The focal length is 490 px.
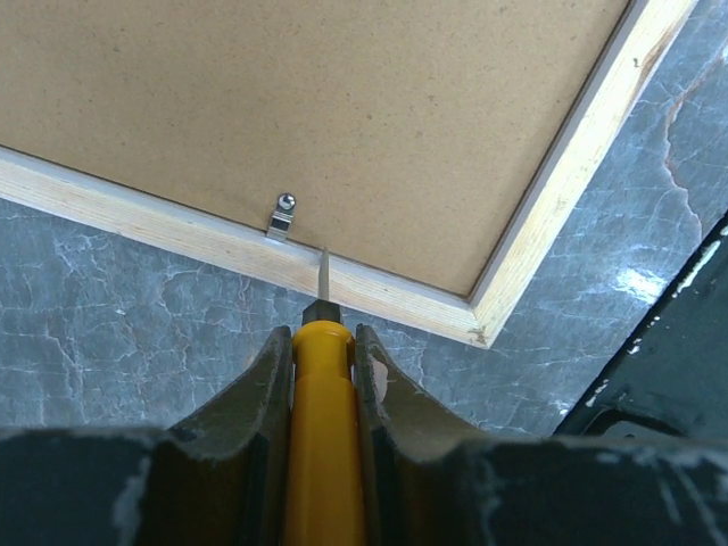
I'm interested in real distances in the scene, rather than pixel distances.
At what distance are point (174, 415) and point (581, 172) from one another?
22.0 centimetres

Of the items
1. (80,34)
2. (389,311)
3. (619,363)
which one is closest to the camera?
(80,34)

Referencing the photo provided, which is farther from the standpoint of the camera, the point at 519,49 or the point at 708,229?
the point at 708,229

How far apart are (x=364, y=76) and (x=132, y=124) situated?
0.282 ft

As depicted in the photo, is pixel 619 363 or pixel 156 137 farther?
pixel 619 363

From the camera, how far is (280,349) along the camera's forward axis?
0.118 m

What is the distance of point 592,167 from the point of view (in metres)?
0.186

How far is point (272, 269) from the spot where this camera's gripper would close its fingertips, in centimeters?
5.5

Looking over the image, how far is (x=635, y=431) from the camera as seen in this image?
0.258 metres

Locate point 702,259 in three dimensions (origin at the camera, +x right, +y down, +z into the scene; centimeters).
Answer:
(15.1, -0.6, 22.8)

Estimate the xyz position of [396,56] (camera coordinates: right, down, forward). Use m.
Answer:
(0.011, -0.075, 0.171)

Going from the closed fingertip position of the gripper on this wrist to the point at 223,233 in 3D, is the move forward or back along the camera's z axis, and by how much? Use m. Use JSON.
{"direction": "forward", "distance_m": 0.038}

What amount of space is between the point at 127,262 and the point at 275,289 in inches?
2.59

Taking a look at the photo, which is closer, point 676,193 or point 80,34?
point 80,34

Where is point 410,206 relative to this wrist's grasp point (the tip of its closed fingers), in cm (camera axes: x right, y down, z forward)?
(3.0, -4.5, 4.8)

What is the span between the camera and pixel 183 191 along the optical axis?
0.187 metres

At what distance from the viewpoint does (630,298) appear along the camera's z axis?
0.774 feet

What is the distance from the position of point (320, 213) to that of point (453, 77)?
0.070 meters

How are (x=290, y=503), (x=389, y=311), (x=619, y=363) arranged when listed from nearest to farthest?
(x=290, y=503)
(x=389, y=311)
(x=619, y=363)

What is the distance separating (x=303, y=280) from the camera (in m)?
0.197

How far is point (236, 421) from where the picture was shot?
7.8cm

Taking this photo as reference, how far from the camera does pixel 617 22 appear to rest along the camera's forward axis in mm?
172

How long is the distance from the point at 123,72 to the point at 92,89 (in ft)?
0.044

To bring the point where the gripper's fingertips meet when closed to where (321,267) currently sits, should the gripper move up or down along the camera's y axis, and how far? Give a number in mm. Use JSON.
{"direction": "up", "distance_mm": 21}

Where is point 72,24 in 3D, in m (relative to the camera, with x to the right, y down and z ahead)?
(-0.098, -0.084, 0.158)

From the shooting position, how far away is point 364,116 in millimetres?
180
